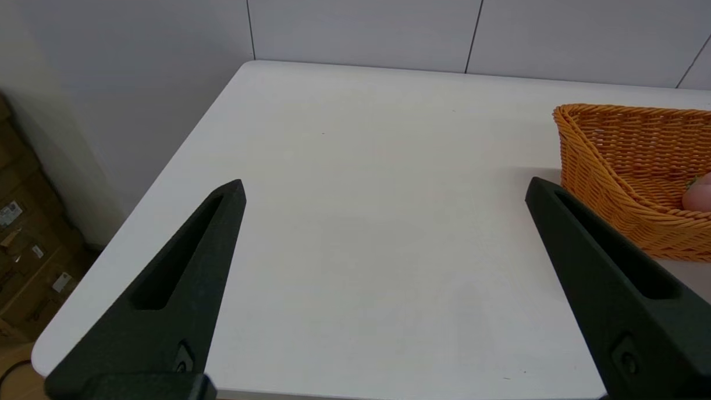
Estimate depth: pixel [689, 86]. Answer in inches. Close to 27.9 in.
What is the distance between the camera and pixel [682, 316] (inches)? Roughly 2.7 in.
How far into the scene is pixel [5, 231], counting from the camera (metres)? Pixel [5, 231] sits about 0.888 m away.
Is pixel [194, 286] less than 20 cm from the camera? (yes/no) yes
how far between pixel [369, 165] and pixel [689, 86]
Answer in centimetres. They're about 69.5 cm apart.
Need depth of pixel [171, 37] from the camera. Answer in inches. I'd estimate 27.1 in.
